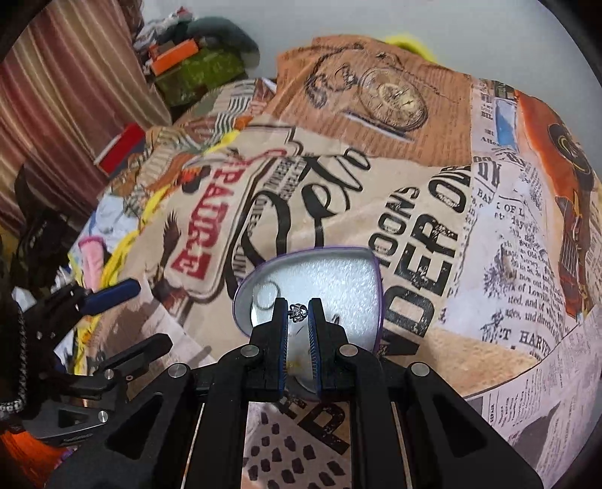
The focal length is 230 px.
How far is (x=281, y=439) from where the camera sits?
4.56 inches

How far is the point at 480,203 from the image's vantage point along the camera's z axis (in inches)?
6.58

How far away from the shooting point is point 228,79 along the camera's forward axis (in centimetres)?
117.6

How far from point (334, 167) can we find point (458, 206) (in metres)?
0.140

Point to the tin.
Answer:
[240, 297]

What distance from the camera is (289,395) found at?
0.476 feet

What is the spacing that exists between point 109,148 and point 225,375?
1.169 metres

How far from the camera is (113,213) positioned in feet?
1.839

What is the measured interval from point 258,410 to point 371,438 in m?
0.131

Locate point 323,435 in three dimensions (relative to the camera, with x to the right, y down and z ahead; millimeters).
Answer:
(18, 115, 109)

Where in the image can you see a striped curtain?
(56,94)

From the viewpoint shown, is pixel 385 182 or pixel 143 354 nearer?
pixel 143 354

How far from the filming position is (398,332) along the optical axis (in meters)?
0.145

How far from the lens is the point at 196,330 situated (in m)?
0.180

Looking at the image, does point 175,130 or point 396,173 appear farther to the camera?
point 175,130

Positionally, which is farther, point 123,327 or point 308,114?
point 308,114

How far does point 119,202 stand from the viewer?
0.570 metres

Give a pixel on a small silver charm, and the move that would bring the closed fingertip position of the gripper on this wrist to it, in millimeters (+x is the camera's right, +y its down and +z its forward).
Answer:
(297, 313), offset (2, 5, 17)

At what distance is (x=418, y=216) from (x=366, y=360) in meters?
0.139

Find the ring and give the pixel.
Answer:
(267, 295)

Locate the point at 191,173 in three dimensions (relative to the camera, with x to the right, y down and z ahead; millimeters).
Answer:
(-121, -89, 248)
